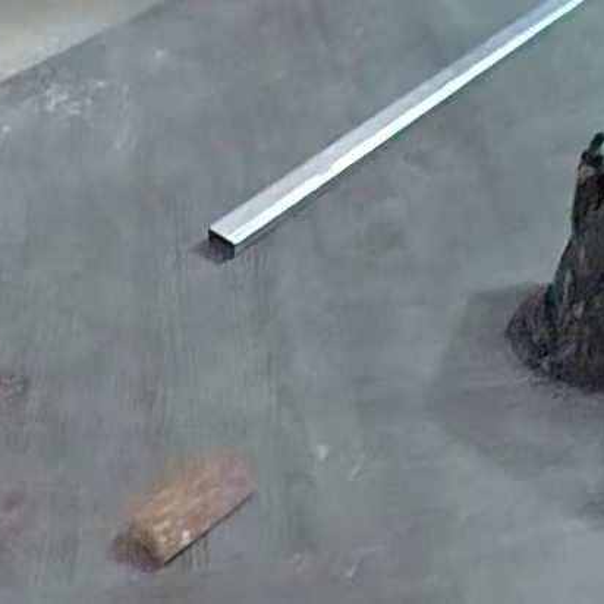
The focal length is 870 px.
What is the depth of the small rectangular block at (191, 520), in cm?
69.9
